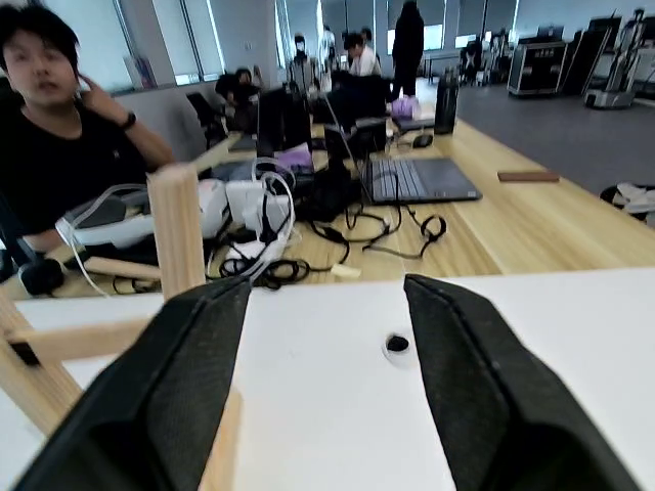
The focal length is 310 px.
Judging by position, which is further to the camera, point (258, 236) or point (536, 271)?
point (258, 236)

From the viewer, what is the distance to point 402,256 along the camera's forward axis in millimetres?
541

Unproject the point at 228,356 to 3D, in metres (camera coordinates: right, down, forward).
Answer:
(-0.027, 0.025, 0.084)

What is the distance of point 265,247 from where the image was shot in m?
0.536

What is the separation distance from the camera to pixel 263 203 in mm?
561

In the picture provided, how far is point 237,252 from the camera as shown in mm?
516

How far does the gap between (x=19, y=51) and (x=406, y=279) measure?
109.1cm

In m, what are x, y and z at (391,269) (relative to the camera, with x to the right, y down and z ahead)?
(0.106, 0.008, 0.513)

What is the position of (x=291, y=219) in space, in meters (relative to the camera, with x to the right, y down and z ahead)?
(-0.068, -0.086, 0.588)

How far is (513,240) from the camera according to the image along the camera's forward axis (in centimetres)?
55.0

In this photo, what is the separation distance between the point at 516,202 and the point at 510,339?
74.7 centimetres

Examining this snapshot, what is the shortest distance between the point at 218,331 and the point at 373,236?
0.553 metres

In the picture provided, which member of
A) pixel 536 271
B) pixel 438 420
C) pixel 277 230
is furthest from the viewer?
pixel 277 230

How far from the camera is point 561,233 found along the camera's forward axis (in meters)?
0.556

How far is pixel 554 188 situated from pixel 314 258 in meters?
0.596

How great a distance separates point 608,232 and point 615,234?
11 millimetres

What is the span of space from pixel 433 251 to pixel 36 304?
675 millimetres

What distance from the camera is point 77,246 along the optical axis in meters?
0.561

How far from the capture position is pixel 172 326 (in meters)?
0.065

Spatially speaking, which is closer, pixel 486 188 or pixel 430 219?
pixel 430 219

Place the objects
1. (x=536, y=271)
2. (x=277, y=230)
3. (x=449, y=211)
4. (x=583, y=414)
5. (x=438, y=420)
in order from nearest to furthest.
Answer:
(x=583, y=414) → (x=438, y=420) → (x=536, y=271) → (x=277, y=230) → (x=449, y=211)

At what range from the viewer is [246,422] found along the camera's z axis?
0.297 metres
